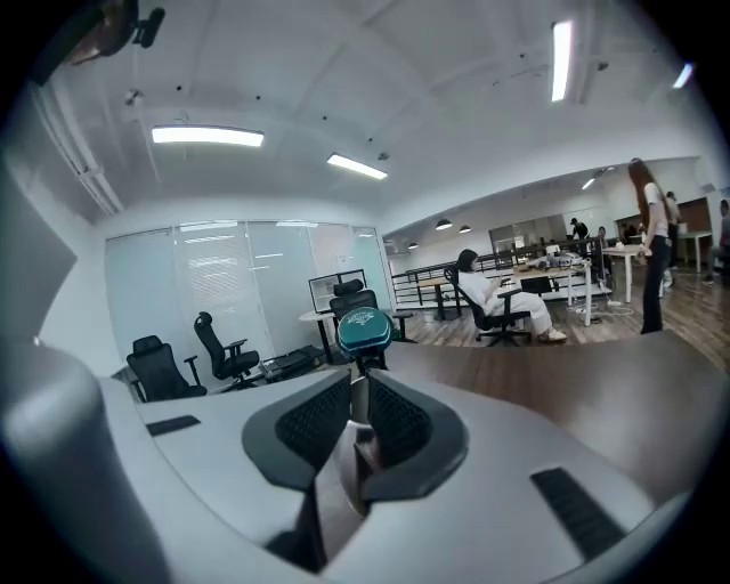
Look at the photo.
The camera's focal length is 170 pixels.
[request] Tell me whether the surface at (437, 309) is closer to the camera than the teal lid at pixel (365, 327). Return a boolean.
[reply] False
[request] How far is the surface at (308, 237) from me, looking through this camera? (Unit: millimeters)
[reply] ~3097 millimeters
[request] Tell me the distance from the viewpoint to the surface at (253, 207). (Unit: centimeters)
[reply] ~242 centimeters
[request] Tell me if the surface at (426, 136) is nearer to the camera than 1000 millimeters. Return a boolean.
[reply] False
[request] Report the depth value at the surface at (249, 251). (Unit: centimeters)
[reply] ~235 centimeters
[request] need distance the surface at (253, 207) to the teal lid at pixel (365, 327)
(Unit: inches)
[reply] ~124 inches
